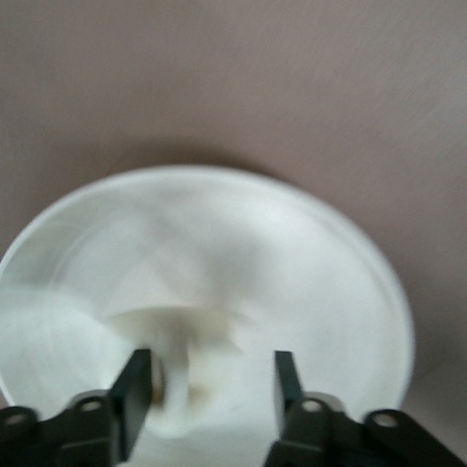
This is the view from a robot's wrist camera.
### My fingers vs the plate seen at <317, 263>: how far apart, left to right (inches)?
1.9 inches right, roughly.

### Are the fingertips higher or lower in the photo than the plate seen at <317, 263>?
In the photo, the fingertips appear lower than the plate seen at <317, 263>.

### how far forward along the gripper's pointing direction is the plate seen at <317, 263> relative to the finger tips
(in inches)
Approximately 1.0 inches.

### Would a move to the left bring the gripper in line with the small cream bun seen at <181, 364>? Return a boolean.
True

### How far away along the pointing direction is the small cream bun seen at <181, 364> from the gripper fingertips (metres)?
I'd say 0.021 metres.

